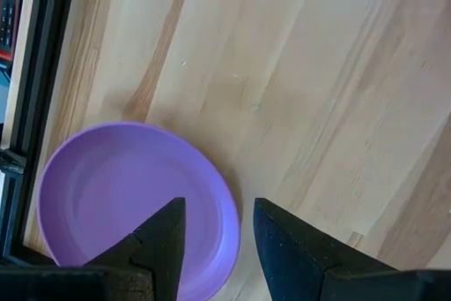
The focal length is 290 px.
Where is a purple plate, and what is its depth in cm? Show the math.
Pixel: (125, 203)
Endpoints: (44, 169), (238, 249)
Span in the image = sqrt((238 - 44)^2 + (249 - 169)^2) = 210 px
Real span: about 19.3 cm
Distance = focal length * real span / span in the image = 290 * 19.3 / 210 = 26.7 cm
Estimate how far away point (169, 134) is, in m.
0.24
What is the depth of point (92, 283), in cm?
3.5
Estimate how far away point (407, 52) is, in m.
0.21
